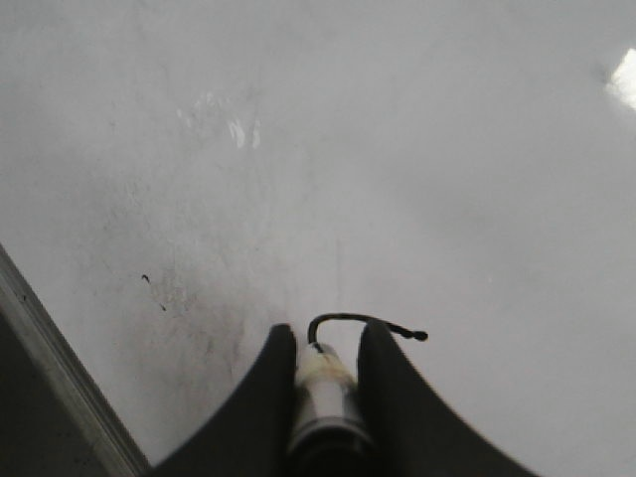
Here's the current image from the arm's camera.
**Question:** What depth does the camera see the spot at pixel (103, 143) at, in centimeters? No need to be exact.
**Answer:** About 26 centimeters

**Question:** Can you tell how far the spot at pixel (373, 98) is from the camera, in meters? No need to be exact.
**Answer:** About 0.21 meters

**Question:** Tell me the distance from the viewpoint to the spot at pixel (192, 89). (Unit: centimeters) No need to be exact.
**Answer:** About 24 centimeters

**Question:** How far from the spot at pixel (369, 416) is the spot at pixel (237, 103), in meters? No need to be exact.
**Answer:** About 0.19 meters

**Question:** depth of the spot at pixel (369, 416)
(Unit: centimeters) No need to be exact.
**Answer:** About 8 centimeters

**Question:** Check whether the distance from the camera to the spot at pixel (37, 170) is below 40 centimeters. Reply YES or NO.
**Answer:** YES

